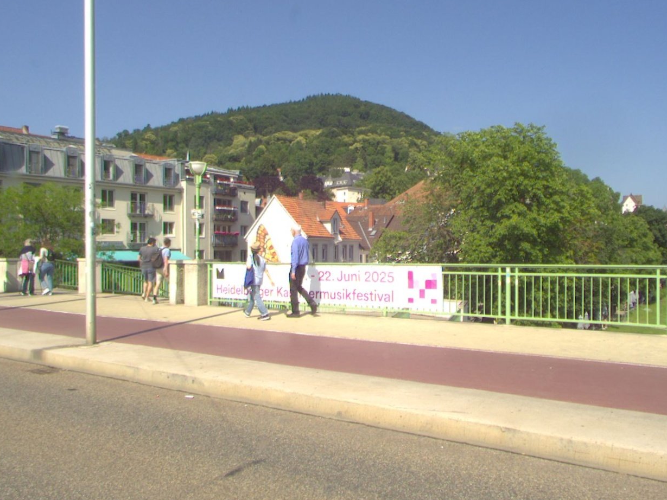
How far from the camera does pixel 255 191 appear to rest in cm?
6442

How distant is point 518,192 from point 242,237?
40132 mm

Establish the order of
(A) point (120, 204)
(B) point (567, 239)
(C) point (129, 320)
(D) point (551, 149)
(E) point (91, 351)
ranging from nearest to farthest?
1. (E) point (91, 351)
2. (C) point (129, 320)
3. (D) point (551, 149)
4. (B) point (567, 239)
5. (A) point (120, 204)

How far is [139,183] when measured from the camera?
52.5m

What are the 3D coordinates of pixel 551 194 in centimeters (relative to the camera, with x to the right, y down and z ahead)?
(1281, -314, 3103)

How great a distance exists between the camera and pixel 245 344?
311 inches

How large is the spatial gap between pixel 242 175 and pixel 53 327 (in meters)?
56.2

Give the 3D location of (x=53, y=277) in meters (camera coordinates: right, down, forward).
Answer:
(-8.78, 0.83, 16.89)

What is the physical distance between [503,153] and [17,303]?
2729cm

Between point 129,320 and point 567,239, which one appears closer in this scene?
point 129,320

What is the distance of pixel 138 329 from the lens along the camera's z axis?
9.44 metres

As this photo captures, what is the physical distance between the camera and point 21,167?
44959 mm

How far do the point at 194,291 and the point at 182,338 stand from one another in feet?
16.1

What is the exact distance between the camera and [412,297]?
10.4 m

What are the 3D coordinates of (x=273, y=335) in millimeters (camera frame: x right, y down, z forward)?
(-972, 1344, 8716)

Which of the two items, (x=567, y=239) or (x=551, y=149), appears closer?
(x=551, y=149)

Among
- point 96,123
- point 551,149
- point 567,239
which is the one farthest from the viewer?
point 567,239

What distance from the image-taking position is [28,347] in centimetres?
807

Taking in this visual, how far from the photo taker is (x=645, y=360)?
643cm

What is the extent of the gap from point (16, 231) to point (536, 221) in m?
33.7

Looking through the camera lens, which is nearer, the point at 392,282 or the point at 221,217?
the point at 392,282

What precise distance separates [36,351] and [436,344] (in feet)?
19.1

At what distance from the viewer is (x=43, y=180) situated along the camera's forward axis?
151ft
